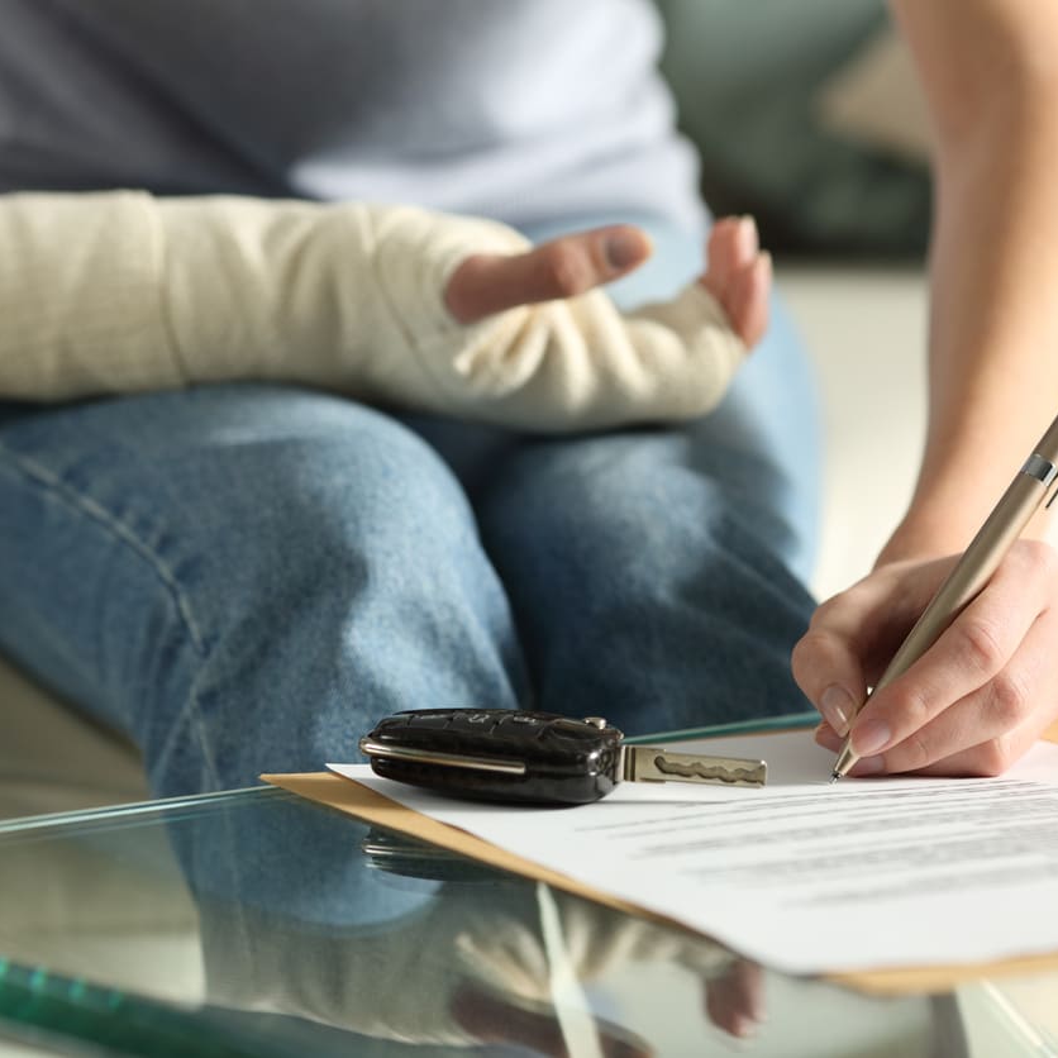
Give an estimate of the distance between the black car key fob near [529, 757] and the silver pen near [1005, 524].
About 14.2 centimetres.
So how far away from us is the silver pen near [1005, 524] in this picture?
About 64.7 centimetres.
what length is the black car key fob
About 9.8 centimetres.
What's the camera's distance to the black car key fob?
About 60.6 centimetres.
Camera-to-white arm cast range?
About 84.8 centimetres.
